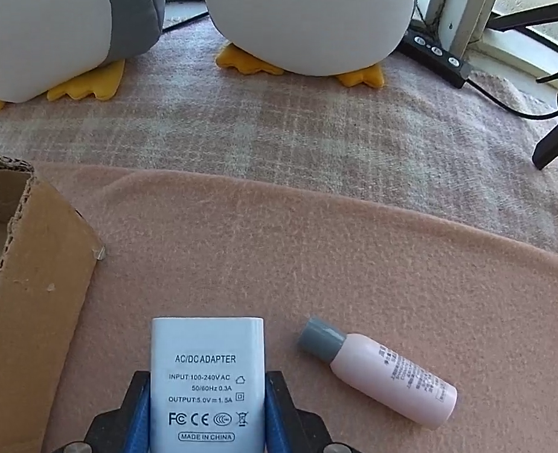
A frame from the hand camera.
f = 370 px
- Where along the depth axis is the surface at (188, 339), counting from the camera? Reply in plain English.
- The surface at (188, 339) sits 10.1 cm from the camera.
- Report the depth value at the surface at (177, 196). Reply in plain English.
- The camera is separated from the surface at (177, 196) by 17.9 cm.
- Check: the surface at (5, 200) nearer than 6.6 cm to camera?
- No
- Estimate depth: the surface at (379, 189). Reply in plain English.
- The camera is separated from the surface at (379, 189) by 19.1 cm.
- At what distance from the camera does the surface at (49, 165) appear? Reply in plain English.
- Seen from the camera, the surface at (49, 165) lies at a depth of 18.7 cm.
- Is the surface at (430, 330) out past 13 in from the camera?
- No
